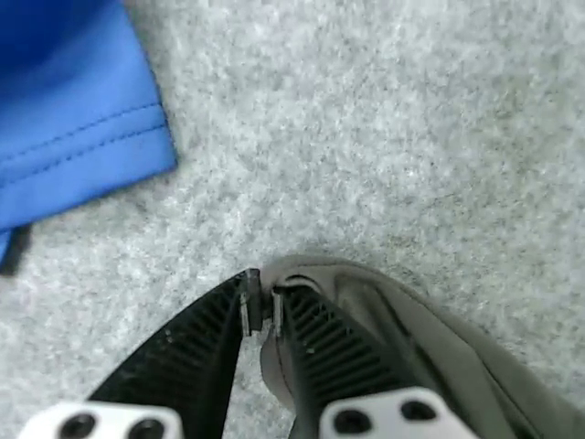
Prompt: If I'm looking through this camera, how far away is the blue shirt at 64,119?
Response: 0.130 meters

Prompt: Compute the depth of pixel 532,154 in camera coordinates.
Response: 0.136 meters

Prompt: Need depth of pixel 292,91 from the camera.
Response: 0.134 meters

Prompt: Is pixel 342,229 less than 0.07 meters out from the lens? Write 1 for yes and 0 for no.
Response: 0

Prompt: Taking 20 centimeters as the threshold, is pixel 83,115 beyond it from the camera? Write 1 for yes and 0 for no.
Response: 0

